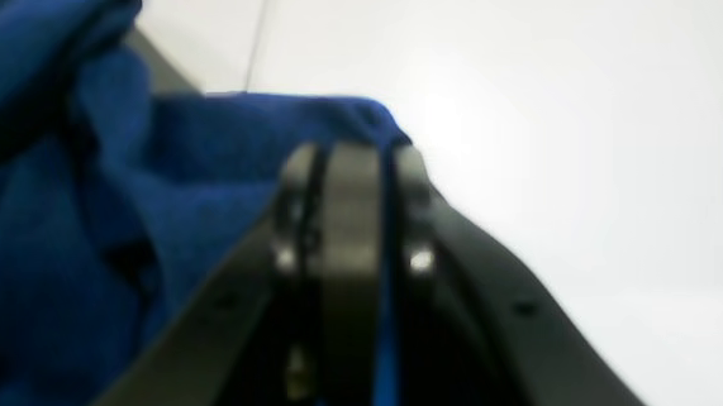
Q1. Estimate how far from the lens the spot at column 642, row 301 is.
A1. About 22.6 centimetres

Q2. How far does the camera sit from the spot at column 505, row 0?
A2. About 23.7 centimetres

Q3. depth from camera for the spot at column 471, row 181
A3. About 23.0 centimetres

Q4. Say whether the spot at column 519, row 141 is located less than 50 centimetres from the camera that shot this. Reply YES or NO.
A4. YES

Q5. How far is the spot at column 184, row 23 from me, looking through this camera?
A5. About 23.4 centimetres

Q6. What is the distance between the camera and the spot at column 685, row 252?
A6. About 22.9 centimetres

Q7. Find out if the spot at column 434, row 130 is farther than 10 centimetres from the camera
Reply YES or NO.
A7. YES

